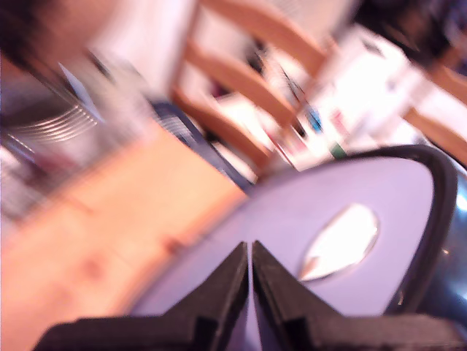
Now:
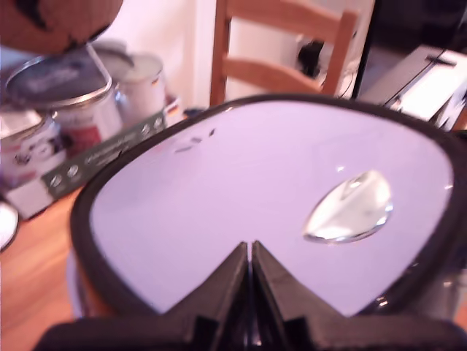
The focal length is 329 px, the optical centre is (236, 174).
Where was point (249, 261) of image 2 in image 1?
on the gripper
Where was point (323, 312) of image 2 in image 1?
on the gripper
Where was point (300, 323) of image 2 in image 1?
on the gripper
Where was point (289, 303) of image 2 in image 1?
on the gripper
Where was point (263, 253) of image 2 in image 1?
on the gripper
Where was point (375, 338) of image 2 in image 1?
on the gripper
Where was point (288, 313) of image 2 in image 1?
on the gripper
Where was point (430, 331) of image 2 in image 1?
on the gripper
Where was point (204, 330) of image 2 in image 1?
on the gripper
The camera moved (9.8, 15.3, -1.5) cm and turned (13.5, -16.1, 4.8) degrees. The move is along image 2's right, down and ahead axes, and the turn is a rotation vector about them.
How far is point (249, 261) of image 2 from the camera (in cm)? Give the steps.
Match in image 1: it moves with the camera, so can't triangulate
Depth by eye ~ 11.7 cm
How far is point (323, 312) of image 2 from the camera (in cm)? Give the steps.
Match in image 1: it moves with the camera, so can't triangulate
Depth by eye ~ 7.8 cm
